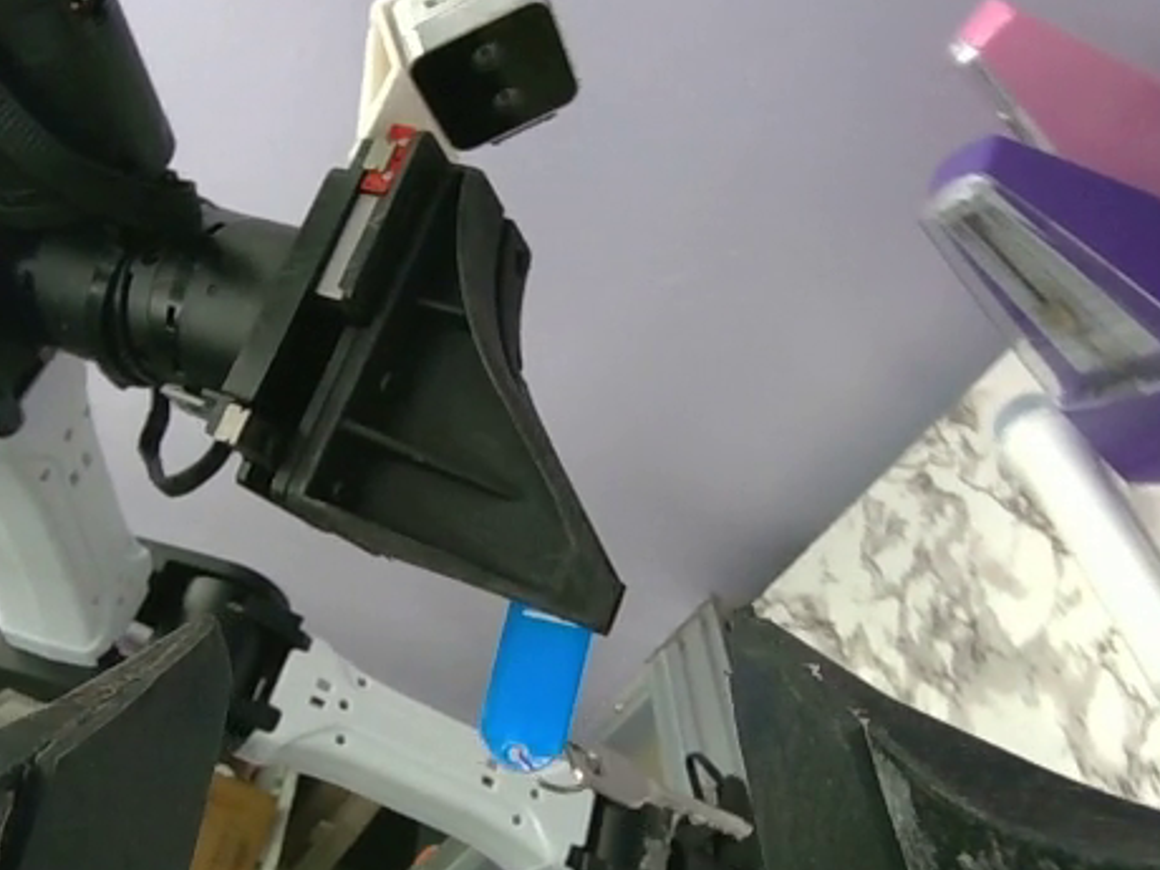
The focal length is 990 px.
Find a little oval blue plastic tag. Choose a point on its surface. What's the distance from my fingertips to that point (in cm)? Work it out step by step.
Where the fingertips would meet: at (478, 638), depth: about 14.9 cm
Little oval blue plastic tag: at (530, 702), depth: about 23.4 cm
Forward = object depth - fingertip depth = 23.4 - 14.9 = 8.5 cm
Right of the fingertips: about 0.9 cm
Down from the fingertips: about 2.6 cm
Distance = sqrt(forward^2 + right^2 + down^2) = sqrt(8.5^2 + 0.9^2 + 2.6^2) = 8.9 cm
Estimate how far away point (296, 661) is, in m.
0.52
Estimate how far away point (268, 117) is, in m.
0.65
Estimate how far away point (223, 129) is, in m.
0.66
